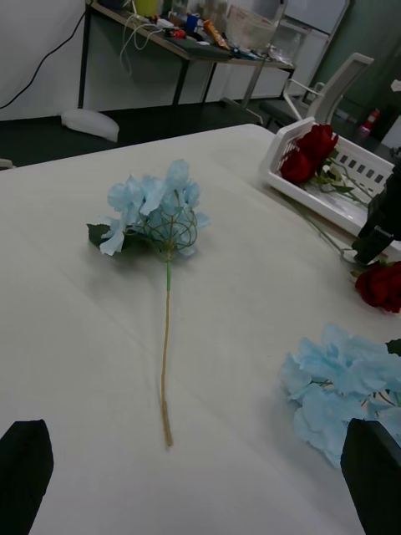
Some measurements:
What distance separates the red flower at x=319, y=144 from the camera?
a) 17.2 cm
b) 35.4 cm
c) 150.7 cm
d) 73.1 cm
d) 73.1 cm
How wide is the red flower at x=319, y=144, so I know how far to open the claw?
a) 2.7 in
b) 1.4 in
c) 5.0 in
a) 2.7 in
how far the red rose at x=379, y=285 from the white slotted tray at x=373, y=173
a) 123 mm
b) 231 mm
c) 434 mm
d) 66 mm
c) 434 mm
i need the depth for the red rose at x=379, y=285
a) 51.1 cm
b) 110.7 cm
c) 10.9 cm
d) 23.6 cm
a) 51.1 cm
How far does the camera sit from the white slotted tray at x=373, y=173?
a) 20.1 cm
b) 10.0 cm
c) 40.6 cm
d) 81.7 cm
d) 81.7 cm
